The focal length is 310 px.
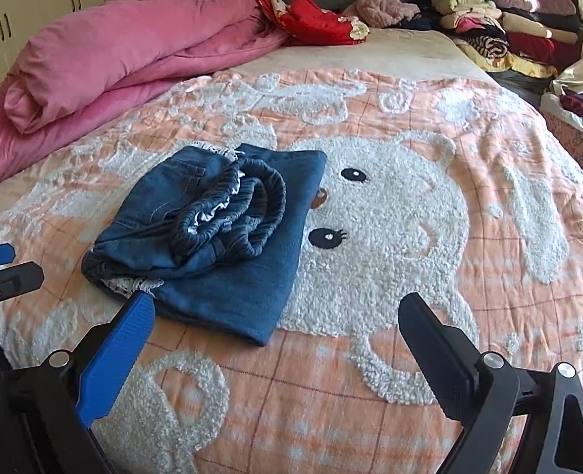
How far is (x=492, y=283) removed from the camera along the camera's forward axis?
8.82 inches

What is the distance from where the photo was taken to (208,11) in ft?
2.382

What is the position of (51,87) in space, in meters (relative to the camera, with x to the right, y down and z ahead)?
(-0.479, -0.289, 0.408)

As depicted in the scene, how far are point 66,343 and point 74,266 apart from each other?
94 millimetres

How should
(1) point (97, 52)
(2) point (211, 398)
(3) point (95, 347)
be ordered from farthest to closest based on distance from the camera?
(1) point (97, 52)
(2) point (211, 398)
(3) point (95, 347)

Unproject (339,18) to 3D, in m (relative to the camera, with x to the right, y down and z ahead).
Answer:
(0.201, -0.852, 0.963)

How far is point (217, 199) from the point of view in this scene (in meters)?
0.237

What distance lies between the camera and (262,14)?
1.031 meters

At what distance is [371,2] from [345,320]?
1.732 meters

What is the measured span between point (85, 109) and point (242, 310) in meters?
0.670

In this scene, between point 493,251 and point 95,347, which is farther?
point 493,251

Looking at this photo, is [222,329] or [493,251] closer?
[222,329]

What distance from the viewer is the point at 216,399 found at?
0.639 feet

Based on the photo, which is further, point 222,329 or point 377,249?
point 377,249

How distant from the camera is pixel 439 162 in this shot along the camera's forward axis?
1.189 feet

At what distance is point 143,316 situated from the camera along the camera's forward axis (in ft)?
0.330

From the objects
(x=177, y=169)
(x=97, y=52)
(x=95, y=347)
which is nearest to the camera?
(x=95, y=347)

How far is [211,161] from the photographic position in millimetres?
298

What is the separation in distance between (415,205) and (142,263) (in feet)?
0.866

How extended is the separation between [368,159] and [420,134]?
11.8 cm

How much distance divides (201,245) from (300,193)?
11.3 centimetres

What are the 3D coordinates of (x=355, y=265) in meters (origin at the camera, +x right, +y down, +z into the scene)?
(0.055, 0.025, 0.254)

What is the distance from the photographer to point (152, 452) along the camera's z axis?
17.7cm
